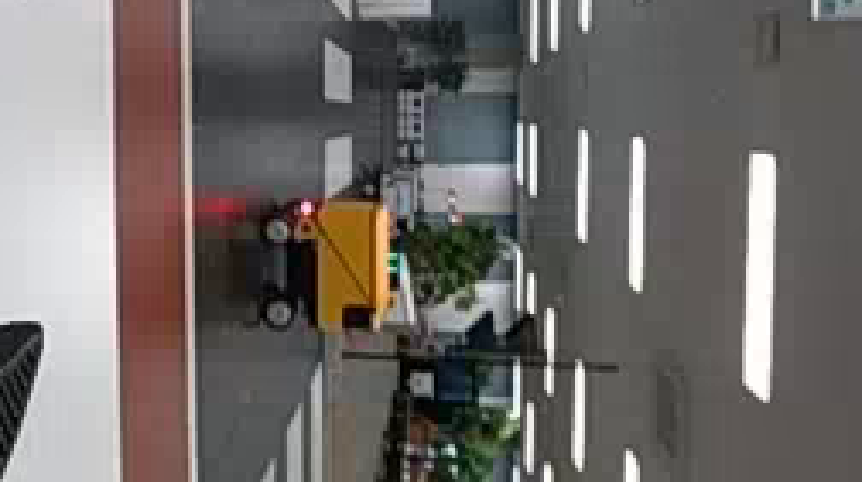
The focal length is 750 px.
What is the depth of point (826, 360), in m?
3.139
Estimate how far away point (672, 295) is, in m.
5.344
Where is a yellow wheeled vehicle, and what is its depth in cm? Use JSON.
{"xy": [326, 237], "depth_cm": 431.1}
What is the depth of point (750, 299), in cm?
384.4
